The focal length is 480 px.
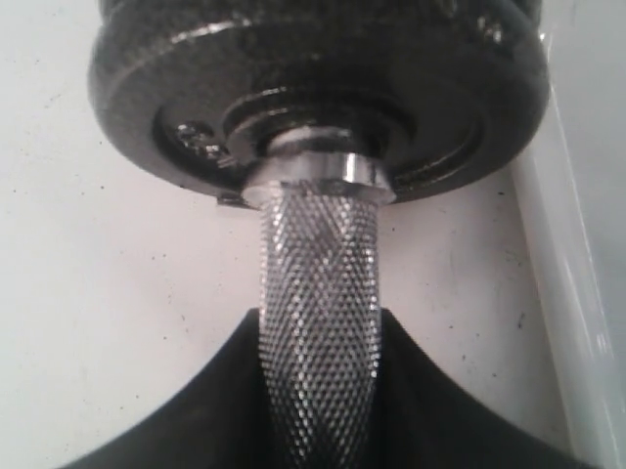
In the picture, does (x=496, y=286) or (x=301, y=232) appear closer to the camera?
(x=301, y=232)

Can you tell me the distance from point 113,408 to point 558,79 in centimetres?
18.7

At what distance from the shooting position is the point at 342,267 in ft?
0.280

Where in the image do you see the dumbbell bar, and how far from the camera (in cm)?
(319, 294), 8.4 cm

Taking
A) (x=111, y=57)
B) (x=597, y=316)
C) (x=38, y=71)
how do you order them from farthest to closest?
(x=38, y=71) → (x=597, y=316) → (x=111, y=57)

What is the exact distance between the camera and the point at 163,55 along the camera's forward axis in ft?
0.230

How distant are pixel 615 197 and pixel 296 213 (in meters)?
0.123

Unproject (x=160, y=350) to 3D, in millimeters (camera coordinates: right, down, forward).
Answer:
(-51, 46, 163)

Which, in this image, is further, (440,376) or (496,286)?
(496,286)

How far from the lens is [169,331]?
0.538 feet

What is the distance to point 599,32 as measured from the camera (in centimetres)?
16.9

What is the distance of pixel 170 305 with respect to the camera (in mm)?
166

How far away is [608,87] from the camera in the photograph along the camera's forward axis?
16.5cm

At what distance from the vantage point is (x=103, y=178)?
0.181 metres

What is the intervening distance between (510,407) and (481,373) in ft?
0.040

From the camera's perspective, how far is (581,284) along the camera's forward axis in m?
0.152

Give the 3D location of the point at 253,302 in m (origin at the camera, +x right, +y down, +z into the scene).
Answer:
(-0.019, 0.030, 0.162)

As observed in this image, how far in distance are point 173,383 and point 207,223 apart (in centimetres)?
5.4

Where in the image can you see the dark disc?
(126, 68)
